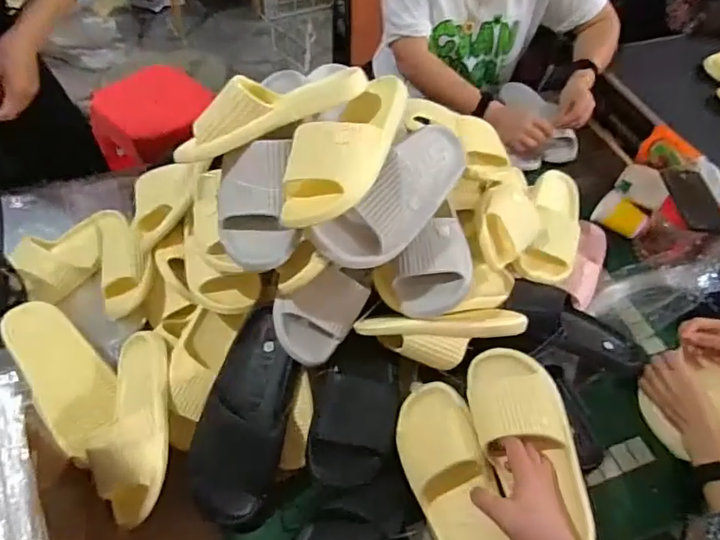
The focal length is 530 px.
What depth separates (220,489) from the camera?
2.276 feet

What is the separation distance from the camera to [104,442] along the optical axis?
68.6 cm

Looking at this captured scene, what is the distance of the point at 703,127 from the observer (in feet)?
4.408

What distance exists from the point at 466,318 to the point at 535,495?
0.275 meters

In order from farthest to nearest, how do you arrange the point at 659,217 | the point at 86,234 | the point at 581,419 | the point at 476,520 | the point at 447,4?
the point at 447,4
the point at 659,217
the point at 86,234
the point at 581,419
the point at 476,520

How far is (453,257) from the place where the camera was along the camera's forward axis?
2.357 feet

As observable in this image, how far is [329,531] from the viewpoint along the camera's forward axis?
26.46 inches

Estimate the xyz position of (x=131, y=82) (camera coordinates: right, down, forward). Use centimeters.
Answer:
(-68.3, -55.8, 159.9)

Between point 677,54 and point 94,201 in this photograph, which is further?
point 677,54

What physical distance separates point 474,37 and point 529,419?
98.8 centimetres

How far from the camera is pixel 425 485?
65.5 cm

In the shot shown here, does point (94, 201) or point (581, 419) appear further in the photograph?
point (94, 201)

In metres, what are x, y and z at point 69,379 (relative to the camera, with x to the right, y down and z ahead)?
(-0.411, 0.156, 0.744)

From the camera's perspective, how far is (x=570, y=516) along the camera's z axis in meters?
0.610

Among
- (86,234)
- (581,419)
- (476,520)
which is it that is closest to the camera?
(476,520)

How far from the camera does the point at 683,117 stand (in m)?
1.377

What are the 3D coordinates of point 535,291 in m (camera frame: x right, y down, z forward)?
(0.286, 0.036, 0.866)

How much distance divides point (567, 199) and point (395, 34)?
1.898 feet

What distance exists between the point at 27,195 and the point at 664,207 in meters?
1.223

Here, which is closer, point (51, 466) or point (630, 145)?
point (51, 466)

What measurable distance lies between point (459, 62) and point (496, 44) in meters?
0.096

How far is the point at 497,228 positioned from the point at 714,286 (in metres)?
0.454

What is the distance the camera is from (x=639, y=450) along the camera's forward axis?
0.836m
